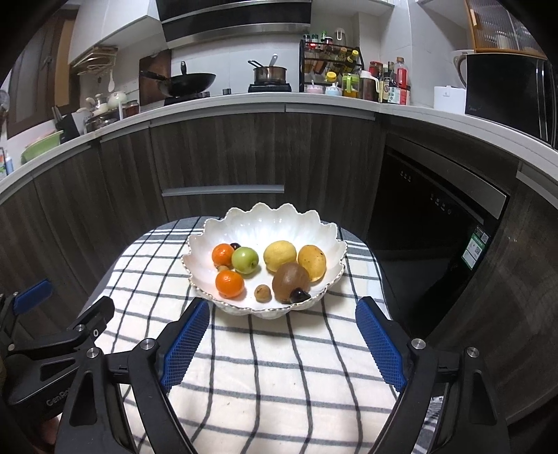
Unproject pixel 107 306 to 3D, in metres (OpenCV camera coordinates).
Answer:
(-0.131, 0.050, 0.116)

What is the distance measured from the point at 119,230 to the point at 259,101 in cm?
107.1

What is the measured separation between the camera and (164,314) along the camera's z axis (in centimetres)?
31.5

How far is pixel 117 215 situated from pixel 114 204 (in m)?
0.072

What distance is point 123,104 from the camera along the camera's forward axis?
931 mm

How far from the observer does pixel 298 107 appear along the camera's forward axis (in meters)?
0.701

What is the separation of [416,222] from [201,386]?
66.5 cm

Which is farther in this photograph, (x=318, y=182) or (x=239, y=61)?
(x=239, y=61)

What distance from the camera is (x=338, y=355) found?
266 millimetres

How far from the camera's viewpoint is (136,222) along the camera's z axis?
3.293 ft

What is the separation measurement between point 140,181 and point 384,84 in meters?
1.274

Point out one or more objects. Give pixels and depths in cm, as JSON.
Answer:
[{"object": "steel saucepan", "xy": [270, 73], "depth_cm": 79.8}, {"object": "checked cloth", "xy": [279, 367], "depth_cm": 25.5}, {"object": "built-in black appliance", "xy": [436, 224], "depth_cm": 45.8}, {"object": "black wok", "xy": [190, 82], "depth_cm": 76.6}]

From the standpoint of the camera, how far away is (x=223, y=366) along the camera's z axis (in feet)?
0.828

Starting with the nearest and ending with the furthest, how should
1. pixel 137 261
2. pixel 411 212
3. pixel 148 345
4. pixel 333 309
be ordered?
1. pixel 148 345
2. pixel 333 309
3. pixel 137 261
4. pixel 411 212

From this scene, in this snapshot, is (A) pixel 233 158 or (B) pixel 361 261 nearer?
(B) pixel 361 261

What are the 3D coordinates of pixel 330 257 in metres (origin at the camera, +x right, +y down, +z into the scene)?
(0.088, 0.031, 0.379)

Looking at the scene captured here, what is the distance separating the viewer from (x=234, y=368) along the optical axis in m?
0.250

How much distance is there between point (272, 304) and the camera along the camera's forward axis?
33.6 centimetres
